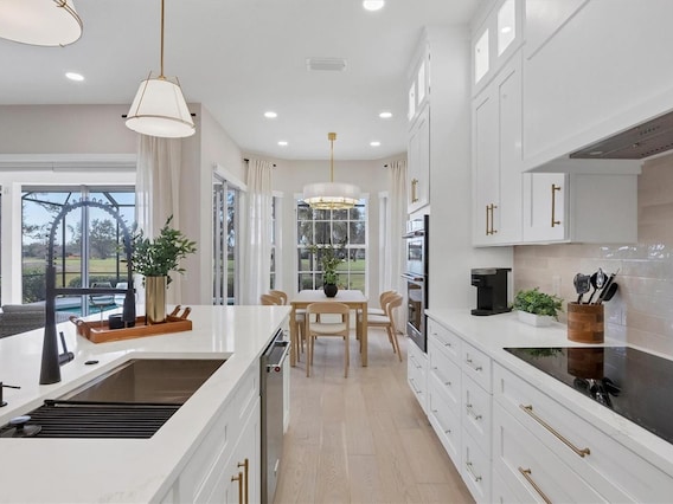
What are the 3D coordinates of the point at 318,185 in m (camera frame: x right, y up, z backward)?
(-0.23, 0.85, -4.73)

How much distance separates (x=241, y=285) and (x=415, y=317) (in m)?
3.59

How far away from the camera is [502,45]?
2.24m

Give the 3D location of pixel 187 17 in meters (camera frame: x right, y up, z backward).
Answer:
(-1.04, 1.65, -2.61)

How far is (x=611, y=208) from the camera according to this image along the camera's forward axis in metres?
1.66

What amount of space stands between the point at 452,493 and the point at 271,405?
3.85 feet

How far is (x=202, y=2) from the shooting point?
8.07 feet

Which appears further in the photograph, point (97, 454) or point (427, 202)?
point (427, 202)

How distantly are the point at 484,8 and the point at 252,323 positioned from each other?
2.50 meters

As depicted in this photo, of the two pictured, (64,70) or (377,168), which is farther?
(377,168)

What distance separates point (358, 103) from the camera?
407cm

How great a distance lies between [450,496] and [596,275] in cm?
141

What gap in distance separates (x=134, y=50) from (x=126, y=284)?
89.7 inches

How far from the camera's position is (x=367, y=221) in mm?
6527

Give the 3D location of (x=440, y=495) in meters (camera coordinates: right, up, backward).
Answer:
(0.57, -1.35, -2.08)

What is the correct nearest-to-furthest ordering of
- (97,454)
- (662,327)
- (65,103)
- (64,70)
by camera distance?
(97,454) < (662,327) < (64,70) < (65,103)

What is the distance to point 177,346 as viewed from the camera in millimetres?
1571

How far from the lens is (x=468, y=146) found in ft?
8.95

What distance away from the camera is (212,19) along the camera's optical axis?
2.65 meters

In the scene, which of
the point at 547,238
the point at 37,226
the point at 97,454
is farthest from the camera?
the point at 37,226

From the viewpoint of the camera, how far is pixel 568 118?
1.42m

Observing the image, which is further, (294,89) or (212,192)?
(212,192)

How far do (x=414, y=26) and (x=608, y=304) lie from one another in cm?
222
